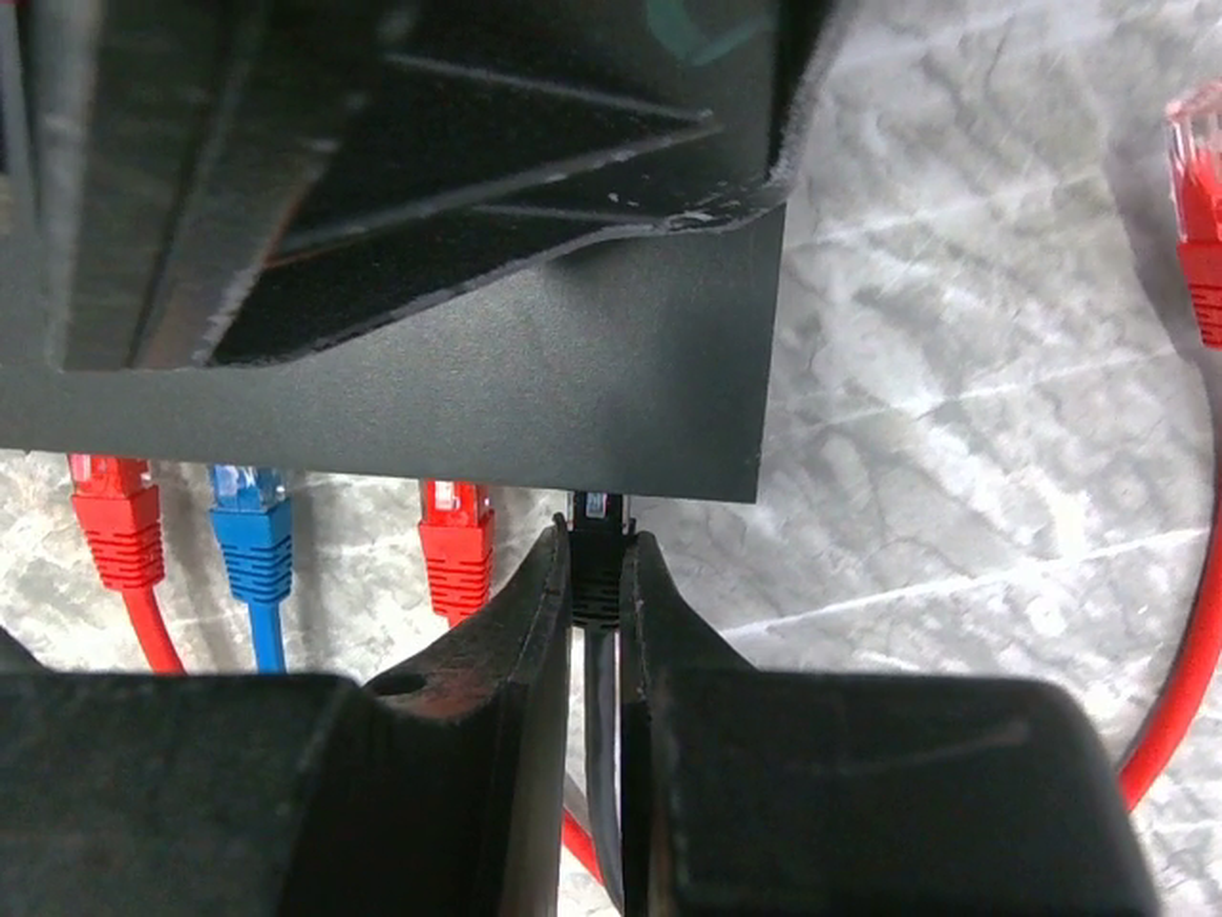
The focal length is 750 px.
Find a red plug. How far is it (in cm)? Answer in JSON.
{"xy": [455, 511], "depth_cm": 14.3}
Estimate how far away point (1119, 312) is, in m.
0.137
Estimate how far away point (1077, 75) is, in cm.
12.6
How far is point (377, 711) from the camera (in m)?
0.036
